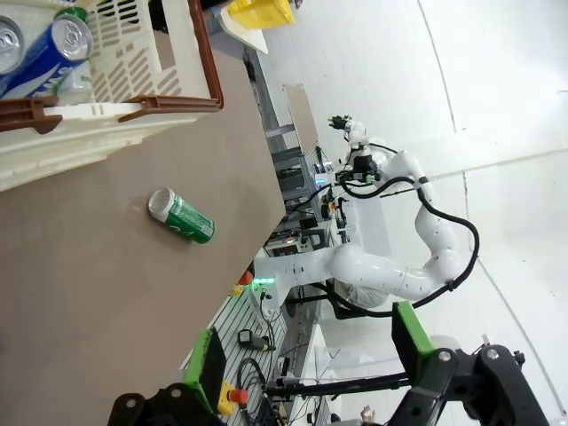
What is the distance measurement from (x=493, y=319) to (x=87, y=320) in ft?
11.604

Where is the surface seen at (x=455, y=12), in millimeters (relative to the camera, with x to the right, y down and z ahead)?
(2322, -2797, 3291)

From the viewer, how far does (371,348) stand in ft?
10.468

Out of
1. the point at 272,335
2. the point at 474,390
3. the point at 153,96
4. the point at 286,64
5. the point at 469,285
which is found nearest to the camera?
the point at 474,390

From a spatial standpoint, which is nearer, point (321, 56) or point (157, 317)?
point (157, 317)

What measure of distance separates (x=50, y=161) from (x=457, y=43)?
471.8cm

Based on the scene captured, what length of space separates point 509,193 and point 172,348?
489.0 cm

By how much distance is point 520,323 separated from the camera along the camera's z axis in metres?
2.476

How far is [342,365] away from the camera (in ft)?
3.978

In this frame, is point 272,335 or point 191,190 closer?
point 191,190

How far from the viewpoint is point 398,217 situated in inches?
169.38

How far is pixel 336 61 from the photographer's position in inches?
162.90

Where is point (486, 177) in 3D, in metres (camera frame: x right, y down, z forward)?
(2.885, -0.577, 3.951)

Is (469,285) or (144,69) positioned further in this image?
(469,285)

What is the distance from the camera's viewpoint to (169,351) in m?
0.460

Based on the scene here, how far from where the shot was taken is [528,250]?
3.530 meters

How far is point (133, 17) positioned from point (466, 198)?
4.736 metres

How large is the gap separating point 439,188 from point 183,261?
4.415 m

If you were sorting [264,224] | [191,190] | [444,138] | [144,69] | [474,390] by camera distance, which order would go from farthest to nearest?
1. [444,138]
2. [264,224]
3. [191,190]
4. [144,69]
5. [474,390]

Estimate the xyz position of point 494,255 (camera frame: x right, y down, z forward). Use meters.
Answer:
(2.943, 0.518, 3.829)

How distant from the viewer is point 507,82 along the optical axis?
338.2 centimetres

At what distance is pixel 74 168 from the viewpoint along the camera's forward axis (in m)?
0.349

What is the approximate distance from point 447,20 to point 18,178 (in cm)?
479.2
